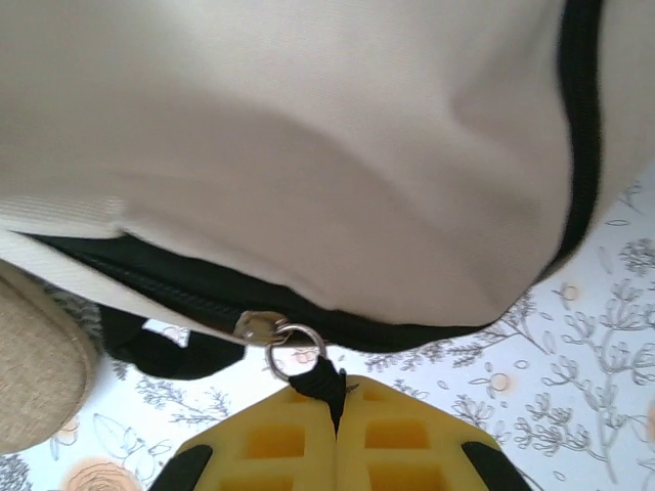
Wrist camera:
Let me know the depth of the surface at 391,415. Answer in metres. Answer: Around 0.071 m
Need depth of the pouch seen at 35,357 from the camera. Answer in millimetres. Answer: Around 160 mm
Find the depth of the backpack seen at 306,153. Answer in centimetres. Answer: Around 15.2 cm
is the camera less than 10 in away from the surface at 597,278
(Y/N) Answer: Y
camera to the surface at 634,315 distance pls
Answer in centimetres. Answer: Around 19.3 cm
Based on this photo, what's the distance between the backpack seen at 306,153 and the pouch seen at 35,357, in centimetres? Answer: Around 13.7 cm
